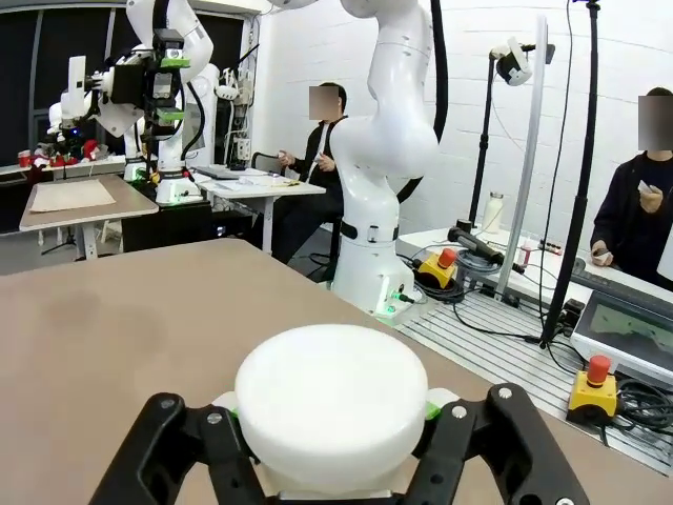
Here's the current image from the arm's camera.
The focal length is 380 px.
Give the 3D distance separating point (300, 186) and point (235, 242). Report lengths in centimeters.
They're about 132.9 cm apart.

What depth does the camera see point (290, 242) at in centimeters?
Looks like 229.9 cm.

Tell me if point (338, 337) is farther away than point (235, 242). Write 1 for yes and 0 for no.
0

Point (537, 332) from point (290, 242), distance in centimeters?
172.3 cm

What's the distance to point (300, 186) from the camera position in centimeters?
200.9 cm from the camera.

